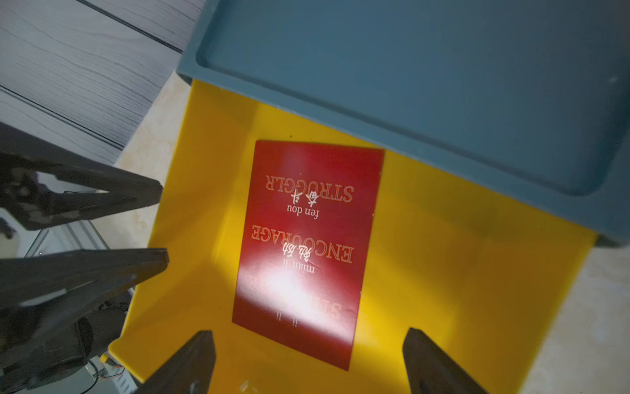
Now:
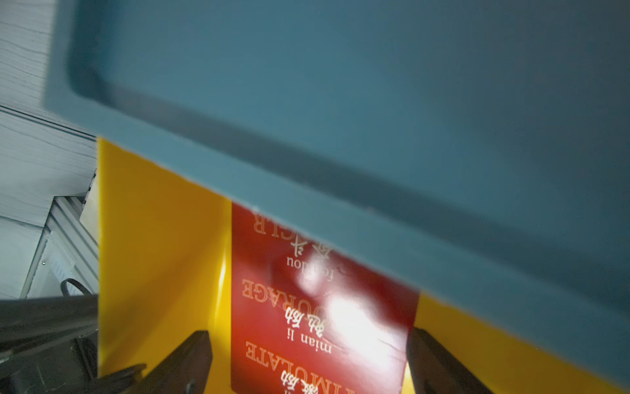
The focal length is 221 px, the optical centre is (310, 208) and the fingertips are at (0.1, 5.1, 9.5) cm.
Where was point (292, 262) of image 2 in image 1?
[291, 208]
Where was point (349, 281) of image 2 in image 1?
[329, 217]
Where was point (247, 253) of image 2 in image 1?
[258, 205]
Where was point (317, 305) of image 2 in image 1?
[306, 237]
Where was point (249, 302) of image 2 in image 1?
[256, 243]
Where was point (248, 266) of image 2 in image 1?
[258, 215]
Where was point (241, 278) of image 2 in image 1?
[252, 224]
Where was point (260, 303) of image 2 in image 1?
[264, 242]
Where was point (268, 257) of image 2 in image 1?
[273, 207]
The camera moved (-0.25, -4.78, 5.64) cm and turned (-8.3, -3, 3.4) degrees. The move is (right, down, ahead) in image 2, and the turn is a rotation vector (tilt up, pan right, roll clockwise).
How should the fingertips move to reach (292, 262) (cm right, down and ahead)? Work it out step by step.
In image 1: (291, 208)
Lens distortion: small
Corrected for the turn = (291, 208) rotated by (8.3, 3, -3.4) degrees = (302, 177)
Parallax in y = 177 - 262 = -85 px
Pixels from centre = 177 - 208 = -31 px
Depth = (focal length * move down - pixels from centre * move ahead) / parallax = (221 * (-4.78) - (-31) * 5.64) / (-85) = (-1056.38 - (-174.84)) / (-85) = -881.54 / (-85) = 10.4 cm
Right of the camera ≈ -0.9 cm
Down from the camera ≈ 2.3 cm
From the fingertips = (right, down, depth) - fingertips = (-0.9, 2.3, 10.4) - (0.1, 5.1, 9.5) = (-1.0, -2.8, 0.9) cm
If I closed now, would that point be between the fingertips? no
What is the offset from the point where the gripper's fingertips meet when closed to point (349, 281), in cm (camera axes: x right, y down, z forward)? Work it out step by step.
In image 1: (329, 217)
Lens distortion: small
Corrected for the turn = (329, 217) rotated by (8.3, 3, -3.4) degrees = (340, 183)
Parallax in y = 183 - 281 = -98 px
Pixels from centre = 183 - 208 = -25 px
Depth = (focal length * move down - pixels from centre * move ahead) / parallax = (221 * (-4.78) - (-25) * 5.64) / (-98) = (-1056.38 - (-141)) / (-98) = -915.38 / (-98) = 9.3 cm
Right of the camera ≈ 1.7 cm
Down from the camera ≈ 2.9 cm
From the fingertips = (right, down, depth) - fingertips = (1.7, 2.9, 9.3) - (0.1, 5.1, 9.5) = (1.6, -2.2, -0.2) cm
If I closed now, would that point be between the fingertips? no
